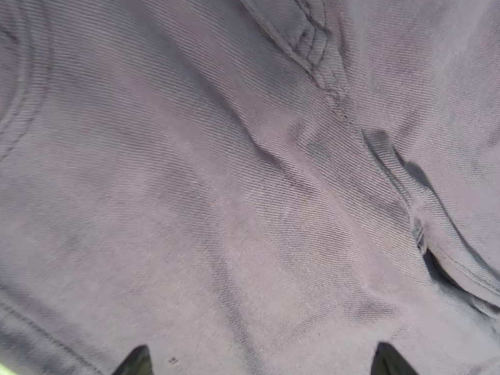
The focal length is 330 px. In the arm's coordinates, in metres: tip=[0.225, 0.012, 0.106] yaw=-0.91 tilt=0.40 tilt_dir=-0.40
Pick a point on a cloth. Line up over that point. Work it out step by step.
Cloth: pixel (214, 101)
Where the gripper would land: (196, 213)
Offset right in the picture ~ 0.012 m
Offset up in the picture ~ 0.056 m
Picture right, in the arm's axes = (cos(yaw), sin(yaw)) = (cos(-0.91), sin(-0.91)) = (0.614, -0.790)
Picture up, in the arm's axes = (-sin(yaw), cos(yaw)) = (0.790, 0.614)
Move = offset right * picture right + offset up * picture up = 0.012 * (0.614, -0.790) + 0.056 * (0.790, 0.614) = (0.052, 0.025) m
Goal = tip + move = (0.225, 0.012) + (0.052, 0.025) = (0.277, 0.037) m
Distance to move = sqrt(0.052**2 + 0.025**2) = 0.058 m
Already lined up (within 0.02 m)? 0.058 >= 0.02, so no
